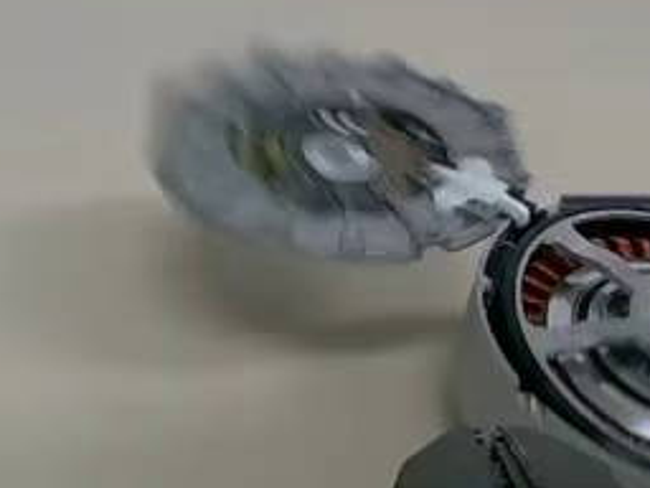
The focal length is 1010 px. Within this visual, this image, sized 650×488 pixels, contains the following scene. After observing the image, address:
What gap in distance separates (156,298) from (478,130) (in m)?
0.092

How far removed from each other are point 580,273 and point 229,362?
3.29 inches

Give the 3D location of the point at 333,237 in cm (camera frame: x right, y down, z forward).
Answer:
(0.2, -0.1, 22.8)

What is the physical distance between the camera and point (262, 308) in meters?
0.258

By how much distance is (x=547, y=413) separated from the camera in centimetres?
18.7

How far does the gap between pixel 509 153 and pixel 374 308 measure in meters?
0.052

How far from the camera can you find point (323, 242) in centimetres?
22.8

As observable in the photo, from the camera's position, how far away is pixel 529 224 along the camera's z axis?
0.753ft

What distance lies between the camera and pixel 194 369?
0.767 ft

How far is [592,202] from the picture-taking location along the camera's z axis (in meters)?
0.235

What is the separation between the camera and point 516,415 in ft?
0.629

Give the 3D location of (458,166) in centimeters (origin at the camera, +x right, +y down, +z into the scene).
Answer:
(3.2, -1.8, 24.4)

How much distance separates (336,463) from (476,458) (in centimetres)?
12.8

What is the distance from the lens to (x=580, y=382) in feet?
0.632

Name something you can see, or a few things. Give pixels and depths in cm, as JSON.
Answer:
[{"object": "housing", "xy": [481, 377], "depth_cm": 20.7}]
